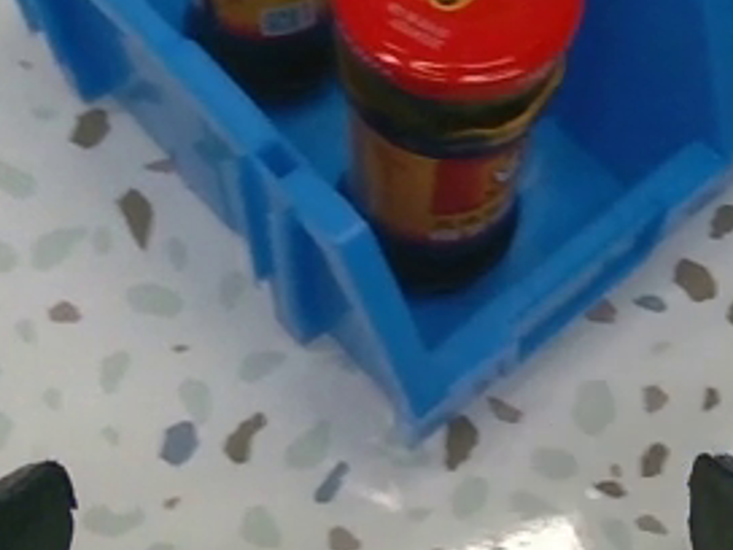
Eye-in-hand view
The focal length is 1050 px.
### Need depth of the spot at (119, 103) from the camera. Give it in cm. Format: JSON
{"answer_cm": 42.4}

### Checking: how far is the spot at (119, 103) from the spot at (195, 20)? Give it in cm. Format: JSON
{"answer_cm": 5.3}

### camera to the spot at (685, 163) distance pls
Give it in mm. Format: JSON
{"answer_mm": 346}

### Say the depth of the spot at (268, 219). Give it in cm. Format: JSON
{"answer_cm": 31.2}

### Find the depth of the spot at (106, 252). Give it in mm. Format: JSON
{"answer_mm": 394}

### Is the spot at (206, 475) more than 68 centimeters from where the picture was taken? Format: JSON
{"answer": false}

